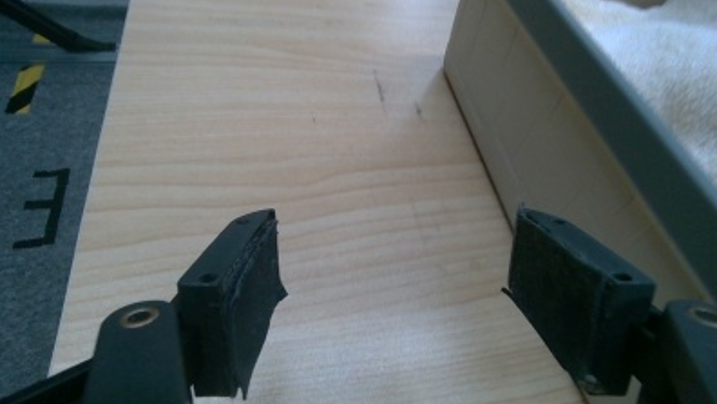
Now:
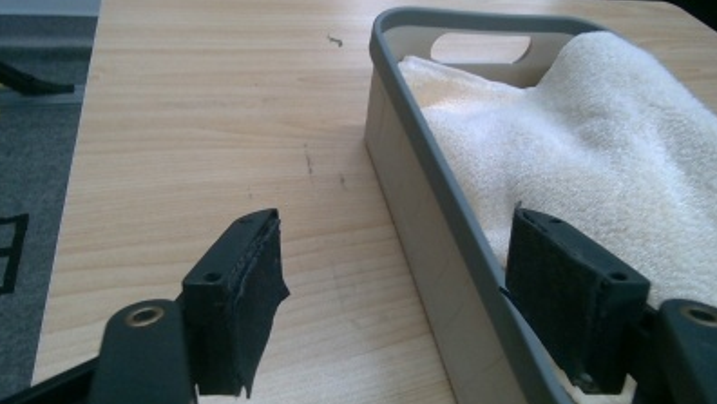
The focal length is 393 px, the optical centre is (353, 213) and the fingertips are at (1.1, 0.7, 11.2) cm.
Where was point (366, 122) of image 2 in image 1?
[446, 52]
